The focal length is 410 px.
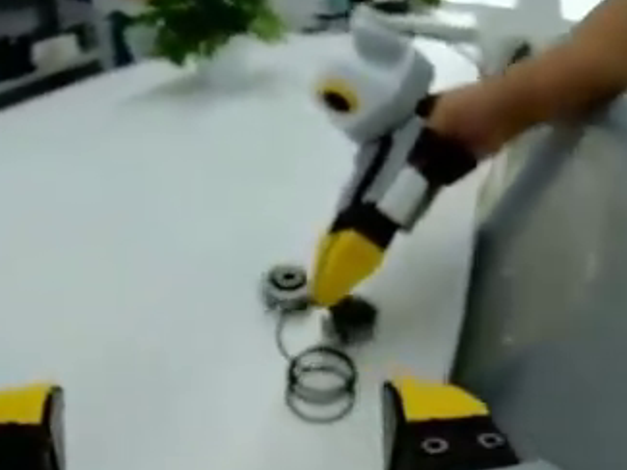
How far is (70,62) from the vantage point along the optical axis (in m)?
2.05

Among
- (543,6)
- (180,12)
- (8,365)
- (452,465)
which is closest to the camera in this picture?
(452,465)

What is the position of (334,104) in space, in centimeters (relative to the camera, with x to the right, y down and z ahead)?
(1.7, -9.1, 28.1)

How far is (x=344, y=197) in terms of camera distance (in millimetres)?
304

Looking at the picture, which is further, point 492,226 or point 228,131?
point 228,131

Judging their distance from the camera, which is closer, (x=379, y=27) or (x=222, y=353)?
(x=379, y=27)

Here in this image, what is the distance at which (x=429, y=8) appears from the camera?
3568 millimetres

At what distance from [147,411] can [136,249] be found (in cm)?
19.1

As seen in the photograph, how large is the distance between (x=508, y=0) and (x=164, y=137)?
4937 millimetres

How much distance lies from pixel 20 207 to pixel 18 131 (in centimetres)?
42.2

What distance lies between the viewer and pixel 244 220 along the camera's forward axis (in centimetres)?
42.7

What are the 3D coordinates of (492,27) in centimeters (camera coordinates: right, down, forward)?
(230.3, -234.8, 417.3)

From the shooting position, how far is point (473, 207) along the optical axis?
459 mm

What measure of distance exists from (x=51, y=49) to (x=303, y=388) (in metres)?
2.63

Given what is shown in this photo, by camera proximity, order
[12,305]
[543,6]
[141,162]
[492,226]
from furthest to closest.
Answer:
1. [543,6]
2. [141,162]
3. [492,226]
4. [12,305]

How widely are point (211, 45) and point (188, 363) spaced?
762 millimetres

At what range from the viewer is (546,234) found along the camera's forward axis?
318 mm

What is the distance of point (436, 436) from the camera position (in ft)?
0.27

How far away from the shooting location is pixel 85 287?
323 mm

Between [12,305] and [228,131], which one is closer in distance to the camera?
[12,305]

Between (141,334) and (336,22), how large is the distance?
7.044 ft

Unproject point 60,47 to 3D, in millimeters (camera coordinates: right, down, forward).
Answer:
(-1546, -1194, 2031)

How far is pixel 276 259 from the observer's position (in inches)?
14.67
